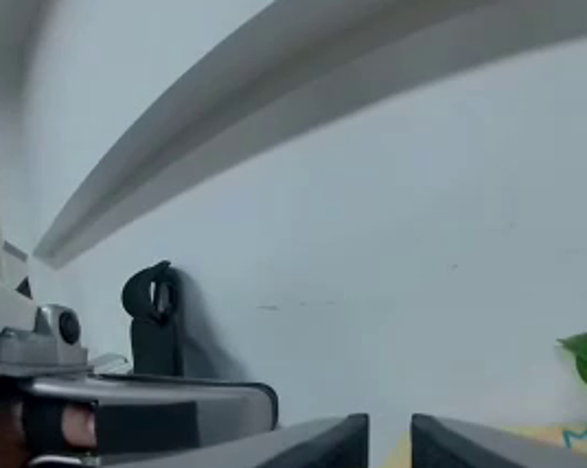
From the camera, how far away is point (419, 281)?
526 mm

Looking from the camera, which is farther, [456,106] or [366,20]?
[366,20]

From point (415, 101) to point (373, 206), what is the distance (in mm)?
195

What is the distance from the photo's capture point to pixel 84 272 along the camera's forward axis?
5.928ft

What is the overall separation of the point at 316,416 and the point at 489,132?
71.5cm

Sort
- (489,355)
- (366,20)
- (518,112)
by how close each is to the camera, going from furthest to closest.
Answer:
(366,20)
(489,355)
(518,112)

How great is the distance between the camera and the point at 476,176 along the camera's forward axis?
44.5 cm

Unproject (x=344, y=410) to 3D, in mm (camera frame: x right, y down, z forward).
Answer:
(100, 391, 673)

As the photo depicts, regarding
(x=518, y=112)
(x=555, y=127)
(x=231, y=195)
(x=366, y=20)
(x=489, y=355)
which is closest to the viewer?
(x=555, y=127)

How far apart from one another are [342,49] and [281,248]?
1.394 feet

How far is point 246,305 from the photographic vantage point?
0.843 m

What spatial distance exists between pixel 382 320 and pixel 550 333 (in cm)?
29.6

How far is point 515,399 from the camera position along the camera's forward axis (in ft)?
1.390

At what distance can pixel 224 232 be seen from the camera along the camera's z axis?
86.5cm

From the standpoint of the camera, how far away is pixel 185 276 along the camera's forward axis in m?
1.028

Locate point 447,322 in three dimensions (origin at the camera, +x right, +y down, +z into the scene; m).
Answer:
(0.253, 0.150, 0.497)

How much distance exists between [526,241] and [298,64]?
0.552 meters

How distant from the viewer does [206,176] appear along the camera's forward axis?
35.18 inches

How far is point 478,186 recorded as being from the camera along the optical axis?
44.5 centimetres

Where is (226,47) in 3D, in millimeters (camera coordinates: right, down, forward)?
(-133, -336, 577)

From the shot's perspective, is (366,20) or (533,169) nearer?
(533,169)

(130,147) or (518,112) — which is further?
(130,147)

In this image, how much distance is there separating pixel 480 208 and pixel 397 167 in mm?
158
